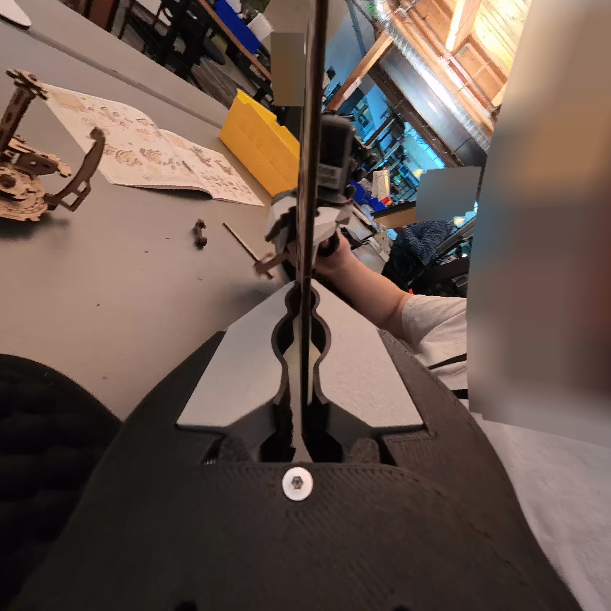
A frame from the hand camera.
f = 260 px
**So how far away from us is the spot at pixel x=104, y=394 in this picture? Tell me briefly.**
From where the picture was taken, the spot at pixel x=104, y=394 is about 15.4 centimetres away.

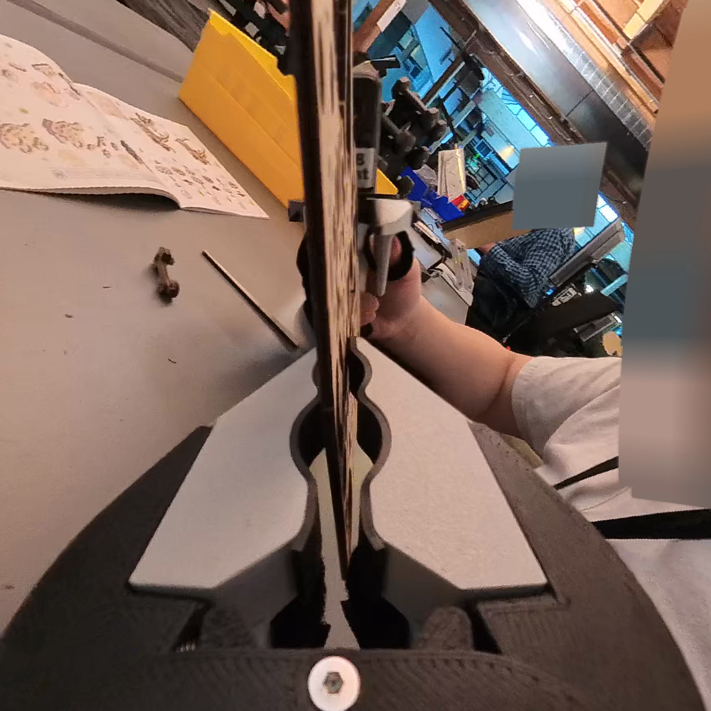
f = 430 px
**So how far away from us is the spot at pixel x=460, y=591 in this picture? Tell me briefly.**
From where the picture was taken, the spot at pixel x=460, y=591 is about 6.1 centimetres away.

